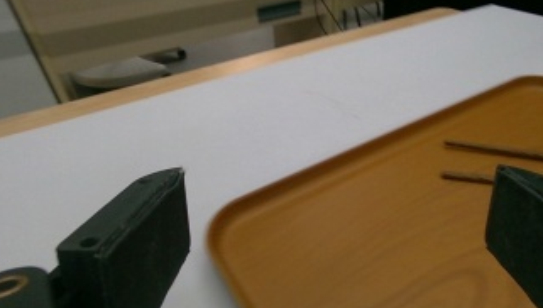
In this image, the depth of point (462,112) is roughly 12.9 inches.
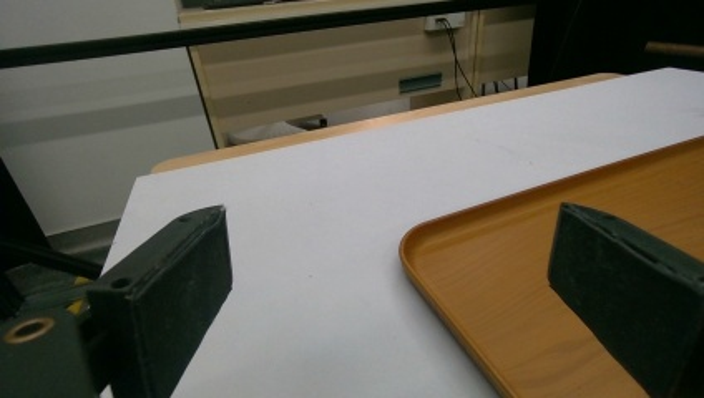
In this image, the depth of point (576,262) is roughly 3.5 inches.
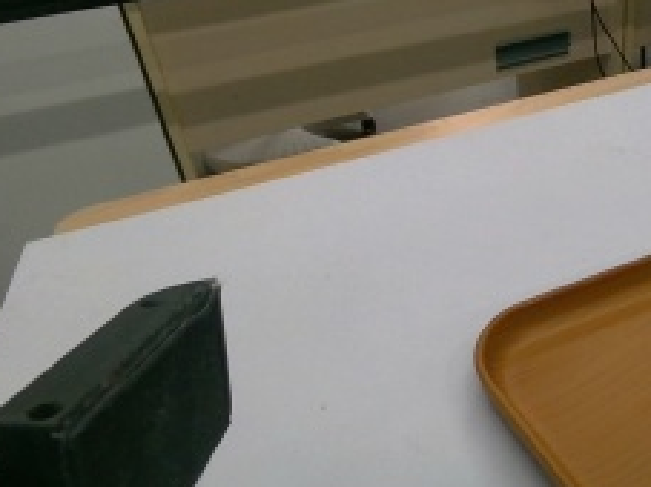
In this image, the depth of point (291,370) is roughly 9.8 inches.
